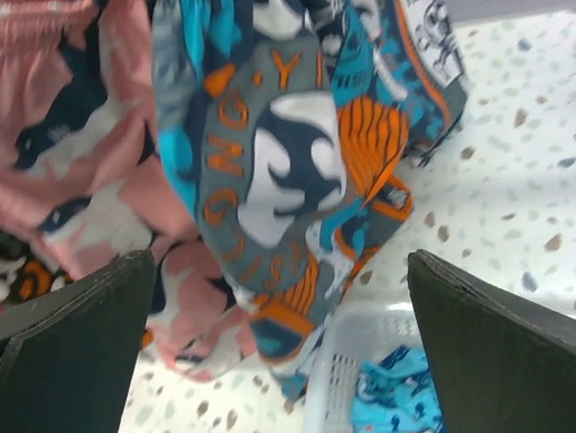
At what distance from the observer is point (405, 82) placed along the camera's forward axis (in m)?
0.405

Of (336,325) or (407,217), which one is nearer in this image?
(336,325)

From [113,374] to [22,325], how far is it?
39mm

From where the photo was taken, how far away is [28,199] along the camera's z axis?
263 mm

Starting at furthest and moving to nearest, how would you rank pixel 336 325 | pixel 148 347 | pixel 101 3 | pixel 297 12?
pixel 148 347 → pixel 336 325 → pixel 101 3 → pixel 297 12

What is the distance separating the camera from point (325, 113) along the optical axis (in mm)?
243

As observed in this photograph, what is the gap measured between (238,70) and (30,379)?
0.159 meters

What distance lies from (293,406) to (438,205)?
293mm

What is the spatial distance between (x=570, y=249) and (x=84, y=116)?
19.52 inches

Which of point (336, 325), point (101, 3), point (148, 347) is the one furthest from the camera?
point (148, 347)

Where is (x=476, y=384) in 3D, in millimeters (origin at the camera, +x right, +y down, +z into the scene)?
(42, 37, 98)

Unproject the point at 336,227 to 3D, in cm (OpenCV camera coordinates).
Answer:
(3.5, 0.8, 32.1)

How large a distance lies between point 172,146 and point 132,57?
0.137 metres

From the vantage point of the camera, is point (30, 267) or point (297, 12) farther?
point (30, 267)

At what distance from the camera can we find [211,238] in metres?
0.221

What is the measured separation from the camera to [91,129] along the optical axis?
0.290 metres

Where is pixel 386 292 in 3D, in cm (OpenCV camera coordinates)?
(11.5, 8.9, 52.2)

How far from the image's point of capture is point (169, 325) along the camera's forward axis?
0.434m

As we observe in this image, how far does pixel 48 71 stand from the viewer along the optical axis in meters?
0.247

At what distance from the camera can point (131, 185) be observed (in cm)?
33.4

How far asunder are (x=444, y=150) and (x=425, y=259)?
1.555 ft

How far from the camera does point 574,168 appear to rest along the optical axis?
51.4cm
